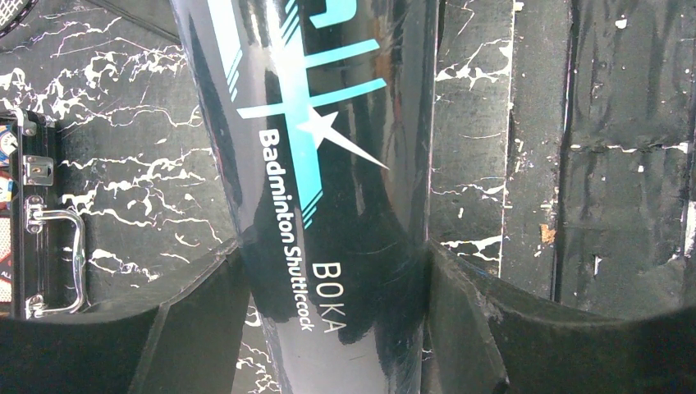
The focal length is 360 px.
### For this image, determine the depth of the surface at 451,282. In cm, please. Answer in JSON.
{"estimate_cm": 11}

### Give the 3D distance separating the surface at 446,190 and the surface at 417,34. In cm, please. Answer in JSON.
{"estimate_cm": 18}

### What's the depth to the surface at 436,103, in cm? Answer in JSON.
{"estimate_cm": 25}

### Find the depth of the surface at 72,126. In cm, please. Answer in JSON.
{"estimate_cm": 36}

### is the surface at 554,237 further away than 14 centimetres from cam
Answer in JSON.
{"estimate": true}

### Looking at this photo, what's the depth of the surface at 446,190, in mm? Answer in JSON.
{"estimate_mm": 248}

